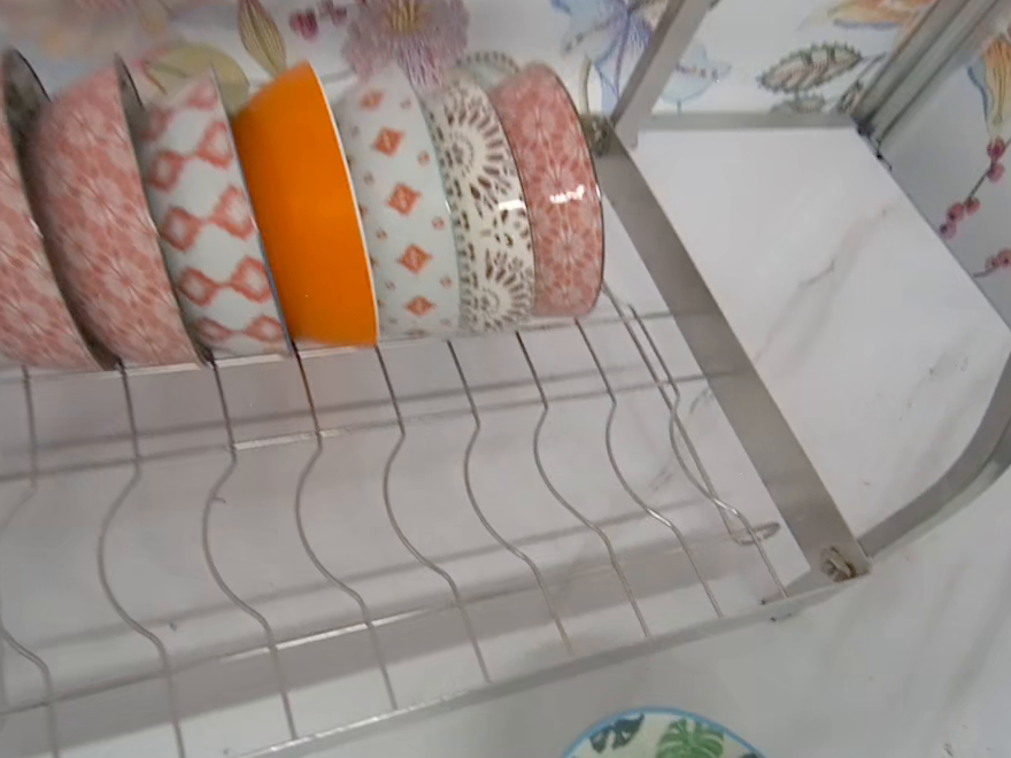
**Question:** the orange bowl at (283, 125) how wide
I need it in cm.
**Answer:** roughly 3.8 cm

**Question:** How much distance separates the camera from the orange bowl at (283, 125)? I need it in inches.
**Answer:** roughly 11.4 in

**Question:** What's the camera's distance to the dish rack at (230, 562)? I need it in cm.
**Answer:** roughly 33.7 cm

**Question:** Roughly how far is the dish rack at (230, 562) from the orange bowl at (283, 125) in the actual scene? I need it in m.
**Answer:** roughly 0.170 m

